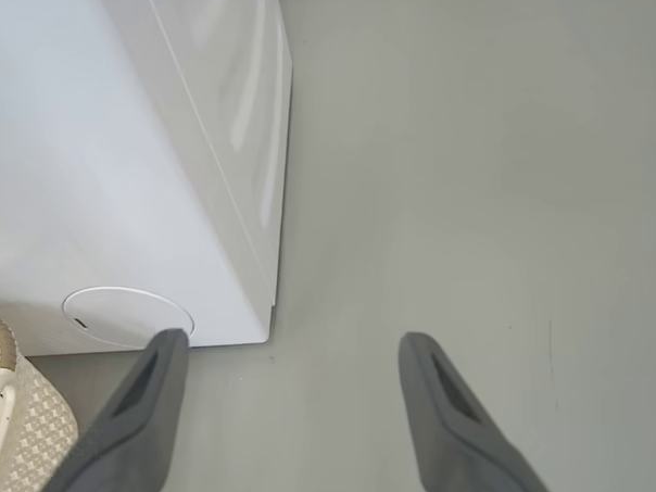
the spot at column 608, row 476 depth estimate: 37.0 centimetres
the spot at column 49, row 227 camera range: 32.0 centimetres
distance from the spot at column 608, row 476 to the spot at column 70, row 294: 40.5 centimetres
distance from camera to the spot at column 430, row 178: 55.0 centimetres
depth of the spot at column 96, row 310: 40.5 centimetres
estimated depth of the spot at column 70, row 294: 38.6 centimetres
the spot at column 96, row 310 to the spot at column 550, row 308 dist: 36.7 centimetres
